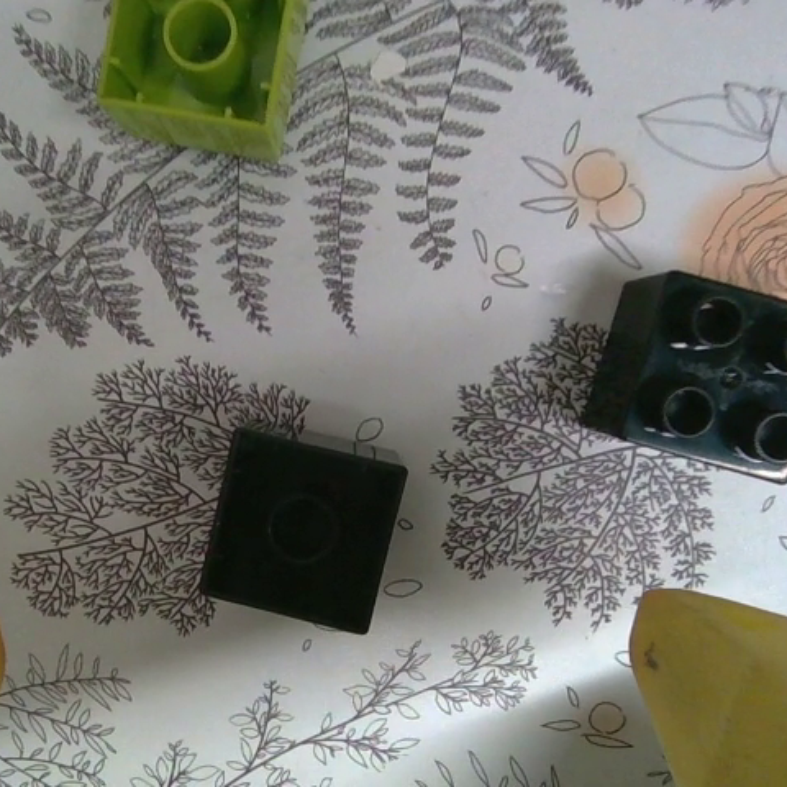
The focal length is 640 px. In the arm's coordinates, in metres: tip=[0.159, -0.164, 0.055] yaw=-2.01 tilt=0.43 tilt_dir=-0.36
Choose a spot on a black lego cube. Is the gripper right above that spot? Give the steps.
Black lego cube: at (309, 504)
Where the gripper would land: (318, 580)
Offset right in the image ≈ -0.001 m
Offset up in the image ≈ 0.014 m
Image right, in the arm's axes = (cos(yaw), sin(yaw)) = (cos(-2.01), sin(-2.01)) = (-0.425, -0.905)
Image up, in the arm's axes = (-sin(yaw), cos(yaw)) = (0.905, -0.425)
Move = offset right × image right + offset up × image up = -0.001 × (-0.425, -0.905) + 0.014 × (0.905, -0.425) = (0.013, -0.005) m
New position = tip + move = (0.159, -0.164) + (0.013, -0.005) = (0.172, -0.169) m
Distance to move = √(0.013² + (-0.005)²) = 0.014 m
Lined up (within 0.02 m)? 0.014 < 0.02, so yes
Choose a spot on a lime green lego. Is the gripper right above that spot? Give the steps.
Lime green lego: at (200, 72)
Where the gripper would land: (318, 580)
Offset right in the image ≈ -0.019 m
Offset up in the image ≈ 0.092 m
Image right, in the arm's axes = (cos(yaw), sin(yaw)) = (cos(-2.01), sin(-2.01)) = (-0.425, -0.905)
Image up, in the arm's axes = (-sin(yaw), cos(yaw)) = (0.905, -0.425)
Move = offset right × image right + offset up × image up = -0.019 × (-0.425, -0.905) + 0.092 × (0.905, -0.425) = (0.091, -0.022) m
New position = tip + move = (0.159, -0.164) + (0.091, -0.022) = (0.250, -0.186) m
Distance to move = √(0.091² + (-0.022)²) = 0.094 m
Lined up (within 0.02 m)? 0.094 ≥ 0.02, so no
